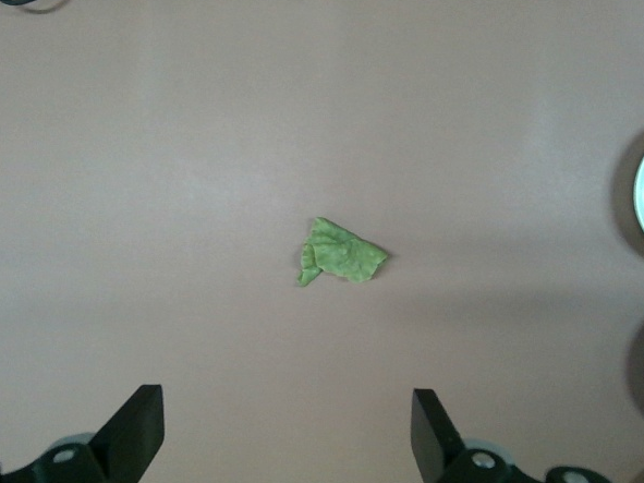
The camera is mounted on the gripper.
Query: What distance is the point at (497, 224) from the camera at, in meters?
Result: About 0.549 m.
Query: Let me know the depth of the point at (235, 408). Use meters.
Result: About 0.596 m.
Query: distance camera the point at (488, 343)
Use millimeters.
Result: About 560 mm.
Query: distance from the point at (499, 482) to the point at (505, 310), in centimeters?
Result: About 50.2 cm.
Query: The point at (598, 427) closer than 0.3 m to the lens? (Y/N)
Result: N.
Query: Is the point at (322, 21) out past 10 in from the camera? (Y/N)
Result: Y.
